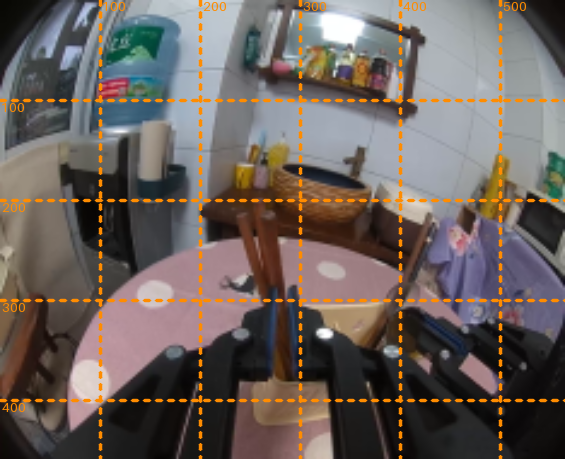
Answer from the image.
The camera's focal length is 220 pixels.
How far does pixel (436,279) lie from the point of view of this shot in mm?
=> 652 mm
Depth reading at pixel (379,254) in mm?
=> 662 mm
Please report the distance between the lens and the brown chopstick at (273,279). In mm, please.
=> 142 mm
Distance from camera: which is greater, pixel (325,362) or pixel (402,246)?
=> Pixel (402,246)
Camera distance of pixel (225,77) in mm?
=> 562 mm
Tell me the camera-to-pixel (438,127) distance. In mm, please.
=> 809 mm
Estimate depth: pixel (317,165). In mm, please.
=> 1024 mm
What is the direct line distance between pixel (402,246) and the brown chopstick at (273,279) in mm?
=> 638 mm
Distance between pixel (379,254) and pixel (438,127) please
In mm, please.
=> 823 mm
